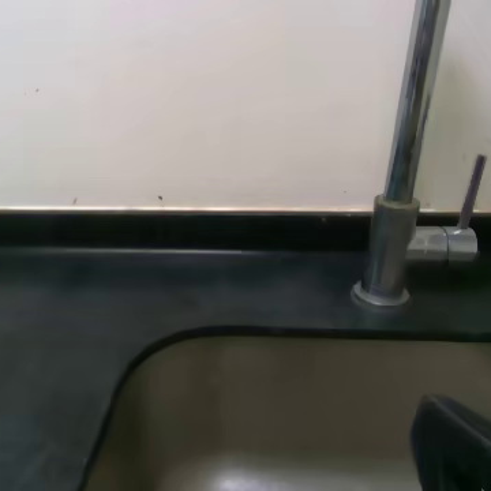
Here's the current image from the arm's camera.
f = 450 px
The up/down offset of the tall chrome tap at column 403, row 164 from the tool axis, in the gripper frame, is 1.3 inches down.
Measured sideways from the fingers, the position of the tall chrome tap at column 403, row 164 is 6.3 inches right.
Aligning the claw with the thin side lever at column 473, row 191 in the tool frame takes 9.1 inches right and 2.3 inches down.
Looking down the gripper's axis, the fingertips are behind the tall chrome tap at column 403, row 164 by 11.1 inches.
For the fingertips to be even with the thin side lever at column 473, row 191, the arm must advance 11.5 inches.
